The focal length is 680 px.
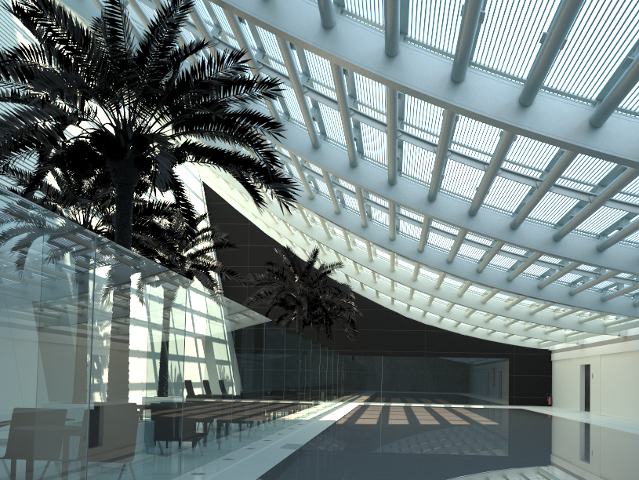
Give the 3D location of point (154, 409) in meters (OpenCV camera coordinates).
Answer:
(-1.95, 1.99, 7.96)

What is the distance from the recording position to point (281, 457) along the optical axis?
11.3m

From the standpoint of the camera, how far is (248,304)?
28547mm

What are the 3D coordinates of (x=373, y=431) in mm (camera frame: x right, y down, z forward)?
(1414, 5005, 17412)

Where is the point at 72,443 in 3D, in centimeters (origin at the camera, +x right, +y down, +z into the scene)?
(-218, 178, 591)

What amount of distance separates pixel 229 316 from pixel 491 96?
5479 mm

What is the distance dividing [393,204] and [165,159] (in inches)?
357

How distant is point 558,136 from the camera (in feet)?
30.1

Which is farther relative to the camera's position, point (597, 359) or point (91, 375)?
point (597, 359)

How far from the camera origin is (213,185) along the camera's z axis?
4182 centimetres

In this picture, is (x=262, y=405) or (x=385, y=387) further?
(x=385, y=387)

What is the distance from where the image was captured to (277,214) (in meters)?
28.4

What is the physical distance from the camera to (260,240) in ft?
136

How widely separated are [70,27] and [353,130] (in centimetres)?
621

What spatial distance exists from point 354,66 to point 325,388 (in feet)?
66.3

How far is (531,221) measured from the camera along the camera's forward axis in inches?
597

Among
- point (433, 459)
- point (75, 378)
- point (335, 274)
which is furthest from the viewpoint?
point (335, 274)

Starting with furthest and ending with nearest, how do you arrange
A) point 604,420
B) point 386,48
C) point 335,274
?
point 335,274, point 604,420, point 386,48

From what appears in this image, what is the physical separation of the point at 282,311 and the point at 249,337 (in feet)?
89.3

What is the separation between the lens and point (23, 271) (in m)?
5.29

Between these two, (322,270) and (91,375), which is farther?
(322,270)

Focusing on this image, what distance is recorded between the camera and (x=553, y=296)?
2060 centimetres

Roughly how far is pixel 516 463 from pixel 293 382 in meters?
8.96
